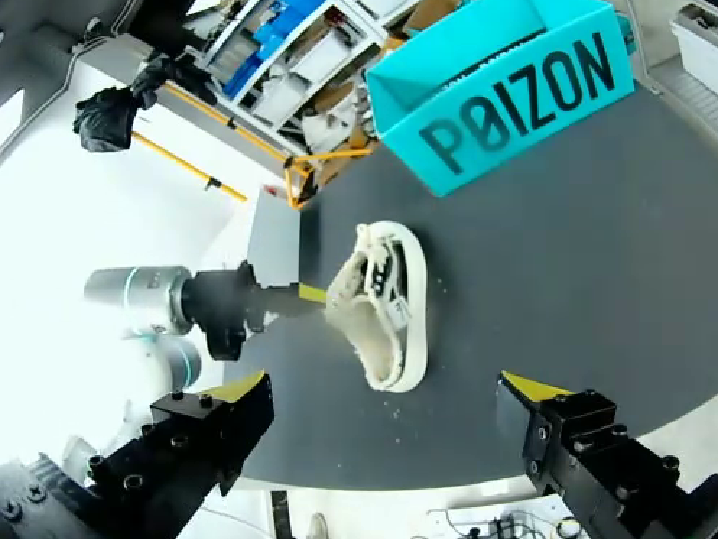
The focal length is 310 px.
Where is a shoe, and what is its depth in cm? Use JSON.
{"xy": [376, 296], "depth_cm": 36.8}
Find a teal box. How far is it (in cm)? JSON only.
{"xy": [526, 59], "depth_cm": 28.1}
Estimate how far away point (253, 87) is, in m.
2.163
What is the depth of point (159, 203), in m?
1.547
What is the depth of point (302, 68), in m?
1.748
